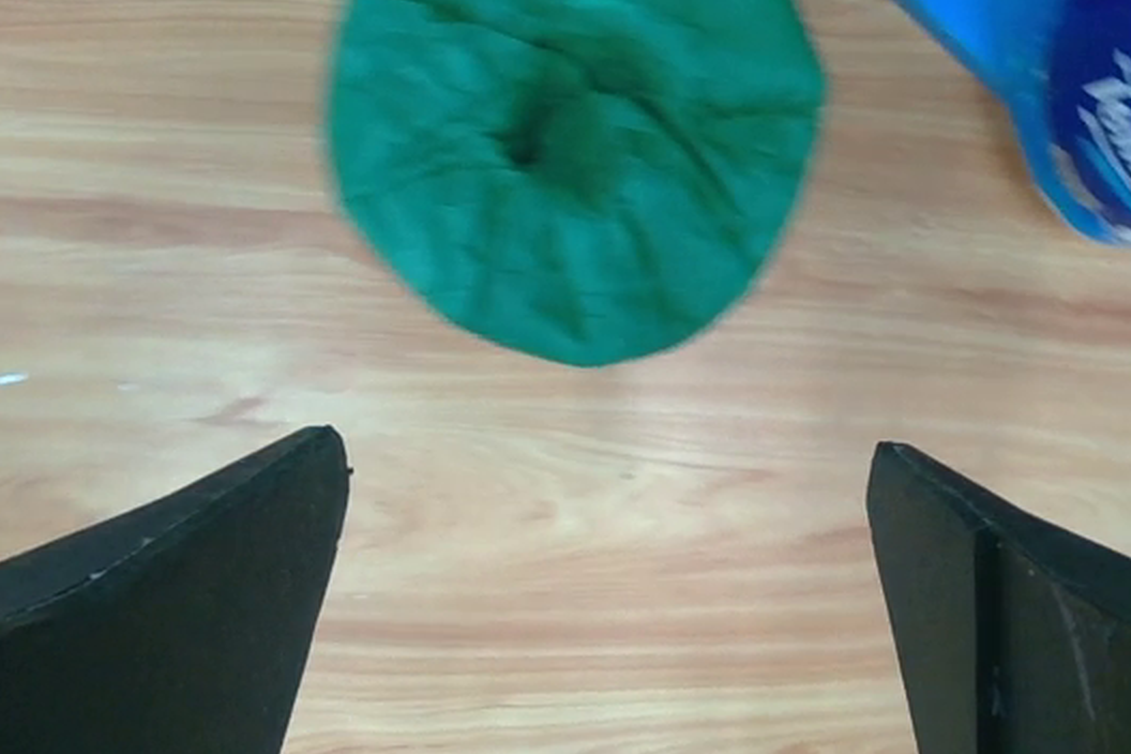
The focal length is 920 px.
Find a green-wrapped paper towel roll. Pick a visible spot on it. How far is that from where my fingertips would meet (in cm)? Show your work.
Where the fingertips would meet: pixel (603, 453), depth ≈ 14.9 cm
Green-wrapped paper towel roll: pixel (583, 80), depth ≈ 20.7 cm
Ahead = object depth − fingertip depth = 20.7 − 14.9 = 5.8 cm
Right of the fingertips ≈ -0.7 cm
Down from the fingertips ≈ -7.7 cm
Distance = √(ahead² + right² + down²) = √(5.8² + (-0.7)² + (-7.7)²) = 9.7 cm
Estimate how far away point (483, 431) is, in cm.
32.7
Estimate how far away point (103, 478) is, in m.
0.31
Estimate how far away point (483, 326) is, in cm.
21.1
